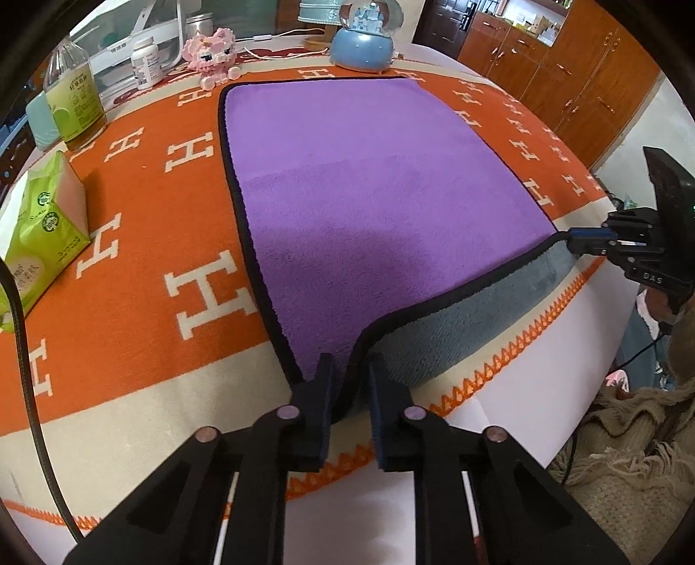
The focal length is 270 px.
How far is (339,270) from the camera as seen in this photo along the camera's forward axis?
152 millimetres

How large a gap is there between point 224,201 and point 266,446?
161 millimetres

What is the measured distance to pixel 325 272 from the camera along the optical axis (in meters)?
0.151

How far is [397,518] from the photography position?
10.4cm

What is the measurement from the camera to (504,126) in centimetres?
32.1

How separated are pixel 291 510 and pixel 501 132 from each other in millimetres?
486

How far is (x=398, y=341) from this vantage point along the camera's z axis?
12.9 cm

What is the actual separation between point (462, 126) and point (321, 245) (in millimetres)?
265

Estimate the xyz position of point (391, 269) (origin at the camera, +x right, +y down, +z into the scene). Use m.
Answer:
(0.027, -0.015, 0.159)

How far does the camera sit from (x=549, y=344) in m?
0.163

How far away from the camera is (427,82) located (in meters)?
0.338

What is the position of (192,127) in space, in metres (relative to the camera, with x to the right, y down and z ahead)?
(-0.157, -0.171, 0.201)

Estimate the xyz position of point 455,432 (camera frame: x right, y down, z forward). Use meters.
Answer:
(0.035, 0.044, 0.072)

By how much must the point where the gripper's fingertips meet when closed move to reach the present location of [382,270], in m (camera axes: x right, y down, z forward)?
(0.022, -0.049, 0.027)

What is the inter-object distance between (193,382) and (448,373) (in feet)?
0.461

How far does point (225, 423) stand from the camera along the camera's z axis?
0.113 metres

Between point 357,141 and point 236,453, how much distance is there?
235mm

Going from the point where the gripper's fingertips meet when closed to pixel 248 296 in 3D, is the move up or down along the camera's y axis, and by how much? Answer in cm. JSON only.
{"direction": "up", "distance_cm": 3.4}

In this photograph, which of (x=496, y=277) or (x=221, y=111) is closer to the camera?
(x=496, y=277)

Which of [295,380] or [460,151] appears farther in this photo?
[460,151]

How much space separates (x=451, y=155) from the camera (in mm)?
228

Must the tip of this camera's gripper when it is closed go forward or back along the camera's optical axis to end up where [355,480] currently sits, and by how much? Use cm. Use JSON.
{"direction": "back", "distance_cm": 1.9}

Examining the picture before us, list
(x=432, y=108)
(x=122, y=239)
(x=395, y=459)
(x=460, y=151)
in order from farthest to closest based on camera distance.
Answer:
(x=432, y=108)
(x=460, y=151)
(x=122, y=239)
(x=395, y=459)

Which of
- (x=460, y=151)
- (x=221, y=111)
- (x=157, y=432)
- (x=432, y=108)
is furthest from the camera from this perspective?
(x=432, y=108)

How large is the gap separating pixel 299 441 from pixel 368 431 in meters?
0.065

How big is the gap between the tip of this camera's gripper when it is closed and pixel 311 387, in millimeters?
37

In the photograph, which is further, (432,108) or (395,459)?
(432,108)
